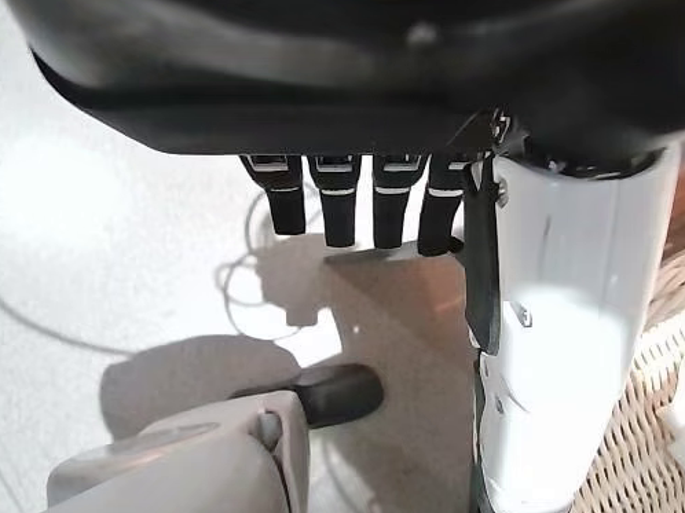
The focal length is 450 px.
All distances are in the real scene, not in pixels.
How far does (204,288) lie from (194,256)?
0.037 metres

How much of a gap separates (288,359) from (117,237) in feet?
0.753

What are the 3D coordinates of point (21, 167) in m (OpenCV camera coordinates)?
(-0.341, -0.095, 0.504)

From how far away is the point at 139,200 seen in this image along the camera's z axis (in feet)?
1.674

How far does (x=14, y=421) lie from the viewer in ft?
1.610

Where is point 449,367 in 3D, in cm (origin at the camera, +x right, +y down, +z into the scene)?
(13.0, 13.5, 53.4)

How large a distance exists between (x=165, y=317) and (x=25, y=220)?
17.7cm

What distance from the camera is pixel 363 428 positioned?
1.732 ft

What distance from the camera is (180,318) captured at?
0.509 metres

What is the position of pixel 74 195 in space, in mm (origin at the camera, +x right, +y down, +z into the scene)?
(-287, -65, 506)

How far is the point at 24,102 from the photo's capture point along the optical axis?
1.666 ft

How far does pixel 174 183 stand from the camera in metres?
0.513

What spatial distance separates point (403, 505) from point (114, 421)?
1.125 feet

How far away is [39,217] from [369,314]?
372mm

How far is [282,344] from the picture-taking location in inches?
20.39

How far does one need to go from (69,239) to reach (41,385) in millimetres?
158

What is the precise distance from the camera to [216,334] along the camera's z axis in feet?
1.677

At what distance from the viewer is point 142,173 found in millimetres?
511
